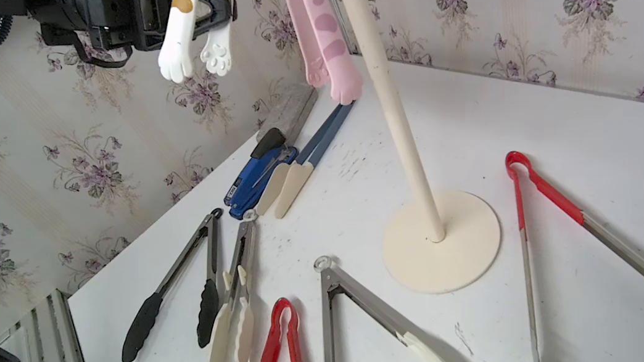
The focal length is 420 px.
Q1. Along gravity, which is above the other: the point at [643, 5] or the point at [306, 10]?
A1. The point at [306, 10].

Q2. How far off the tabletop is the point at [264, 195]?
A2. Approx. 1.9 cm.

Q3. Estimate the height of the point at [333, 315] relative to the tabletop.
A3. Approx. 0.0 cm.

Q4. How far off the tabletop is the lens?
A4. Approx. 40.0 cm.

